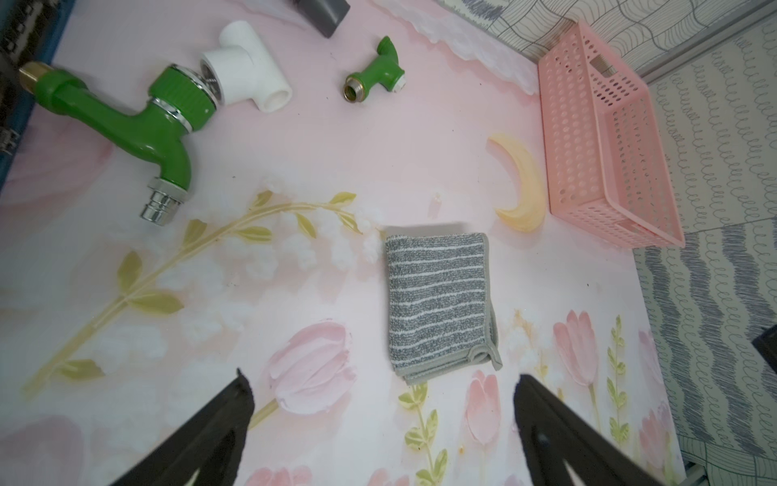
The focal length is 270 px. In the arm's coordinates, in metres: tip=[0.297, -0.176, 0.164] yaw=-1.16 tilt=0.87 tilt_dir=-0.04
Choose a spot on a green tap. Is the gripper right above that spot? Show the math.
Green tap: at (384, 71)
Spot straight below the gripper: (298, 352)
Gap right in the picture ≈ 0.067 m
Gap up in the picture ≈ 0.283 m
Picture right, in the arm's axes = (cos(yaw), sin(yaw)) = (cos(-1.16), sin(-1.16)) = (0.399, -0.917)
Picture up, in the arm's axes = (-sin(yaw), cos(yaw)) = (0.917, 0.399)
Move = gap right × picture right + gap up × picture up = 0.067 × (0.399, -0.917) + 0.283 × (0.917, 0.399) = (0.286, 0.051) m
Target = tip + move = (0.297, -0.176) + (0.286, 0.051) = (0.583, -0.125) m
Distance to move = √(0.286² + 0.051²) = 0.291 m
Lined up (within 0.02 m)? 0.291 ≥ 0.02, so no
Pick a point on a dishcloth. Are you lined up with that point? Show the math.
Dishcloth: at (443, 336)
Spot straight below the gripper: (298, 352)
Gap right in the picture ≈ 0.144 m
Gap up in the picture ≈ 0.009 m
Picture right, in the arm's axes = (cos(yaw), sin(yaw)) = (cos(-1.16), sin(-1.16)) = (0.399, -0.917)
Picture up, in the arm's axes = (-sin(yaw), cos(yaw)) = (0.917, 0.399)
Move = gap right × picture right + gap up × picture up = 0.144 × (0.399, -0.917) + 0.009 × (0.917, 0.399) = (0.066, -0.128) m
Target = tip + move = (0.297, -0.176) + (0.066, -0.128) = (0.363, -0.304) m
Distance to move = √(0.066² + (-0.128)²) = 0.144 m
Lined up (within 0.02 m)? 0.144 ≥ 0.02, so no
